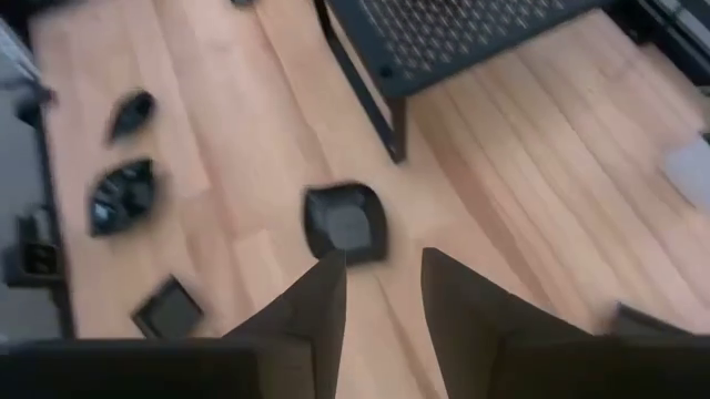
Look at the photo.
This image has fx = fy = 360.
How wide is the rounded square plate, so I know how far to open the claw? Tell me briefly. -> The rounded square plate: about 8.1 centimetres.
